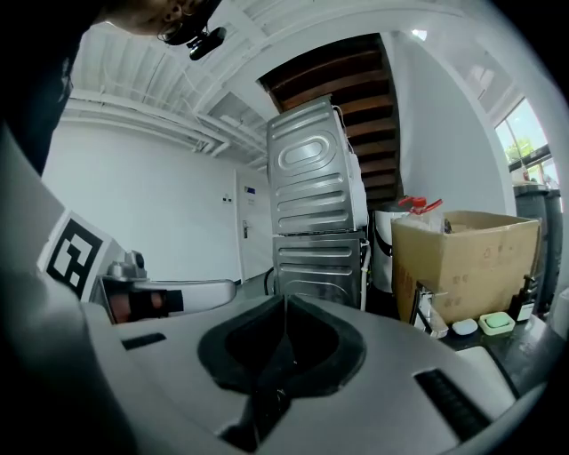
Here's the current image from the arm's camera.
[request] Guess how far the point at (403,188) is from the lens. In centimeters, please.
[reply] 172.7
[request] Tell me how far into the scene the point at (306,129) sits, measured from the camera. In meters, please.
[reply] 0.689
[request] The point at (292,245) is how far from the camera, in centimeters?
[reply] 76.3
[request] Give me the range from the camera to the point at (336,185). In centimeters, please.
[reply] 62.8
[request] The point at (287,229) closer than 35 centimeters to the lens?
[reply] no
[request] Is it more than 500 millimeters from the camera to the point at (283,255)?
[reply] yes
